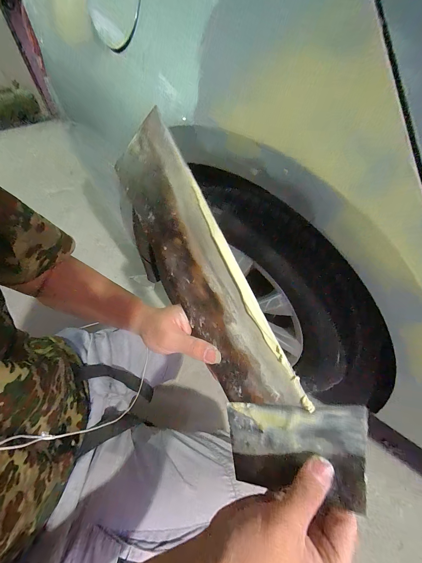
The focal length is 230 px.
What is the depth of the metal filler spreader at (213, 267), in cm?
24.8
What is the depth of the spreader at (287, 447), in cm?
21.6
